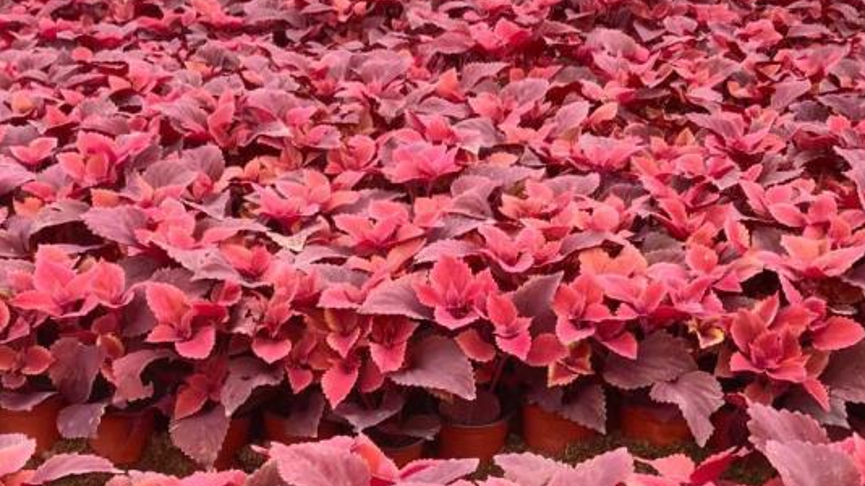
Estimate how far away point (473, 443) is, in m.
2.688
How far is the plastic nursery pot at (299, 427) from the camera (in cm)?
267.6
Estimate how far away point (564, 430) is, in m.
2.709
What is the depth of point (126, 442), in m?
2.717
